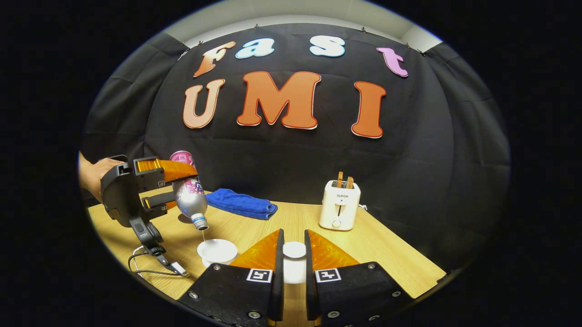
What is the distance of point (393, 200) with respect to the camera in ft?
1.95

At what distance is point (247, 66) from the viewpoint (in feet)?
1.88

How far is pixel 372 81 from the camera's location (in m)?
0.50

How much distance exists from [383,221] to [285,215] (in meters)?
0.54

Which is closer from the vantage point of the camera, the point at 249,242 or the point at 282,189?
the point at 249,242

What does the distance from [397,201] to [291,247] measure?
72.9 cm

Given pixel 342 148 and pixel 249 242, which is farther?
pixel 342 148

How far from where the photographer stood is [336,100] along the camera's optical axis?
1.827 ft

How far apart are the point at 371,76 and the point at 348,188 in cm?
60.8

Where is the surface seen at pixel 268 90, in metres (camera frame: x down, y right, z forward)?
(-0.409, -0.111, 0.588)

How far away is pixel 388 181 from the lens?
598 mm

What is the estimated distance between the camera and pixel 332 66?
0.52m

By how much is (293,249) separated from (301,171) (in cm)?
56.2

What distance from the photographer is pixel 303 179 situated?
67.6 cm

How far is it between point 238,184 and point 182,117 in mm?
610

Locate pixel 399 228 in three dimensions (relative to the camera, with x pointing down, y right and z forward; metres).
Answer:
(0.391, 0.607, 0.583)

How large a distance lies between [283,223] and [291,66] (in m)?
0.80

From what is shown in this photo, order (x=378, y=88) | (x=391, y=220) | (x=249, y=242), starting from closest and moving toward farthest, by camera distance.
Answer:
(x=249, y=242) → (x=378, y=88) → (x=391, y=220)

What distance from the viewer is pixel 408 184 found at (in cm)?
55.3

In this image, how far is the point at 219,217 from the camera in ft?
1.57

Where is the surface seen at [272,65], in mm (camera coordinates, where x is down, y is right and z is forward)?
(-587, -99, 561)

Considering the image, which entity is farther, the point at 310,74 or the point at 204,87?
the point at 204,87

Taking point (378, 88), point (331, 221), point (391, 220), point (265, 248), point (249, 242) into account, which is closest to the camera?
point (265, 248)
